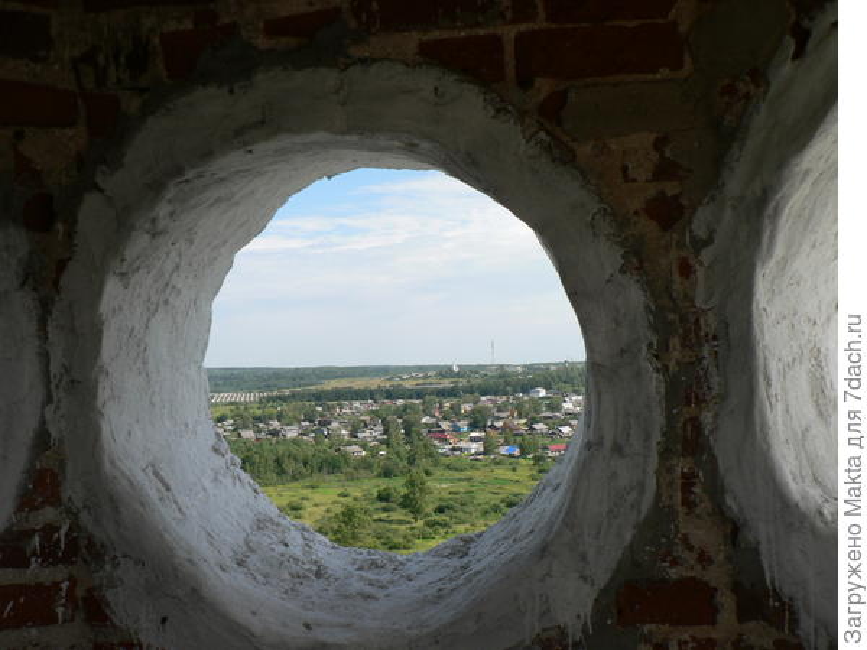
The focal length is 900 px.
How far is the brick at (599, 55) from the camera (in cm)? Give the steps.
Edge pixels: (515, 57), (684, 47)
Actual size ~ 27.4 cm
Size in the image = sqrt((684 - 515)**2 + (57 - 47)**2) = 169 px
Distance = focal length * actual size / size in the image = 900 * 27.4 / 169 = 145.9 cm
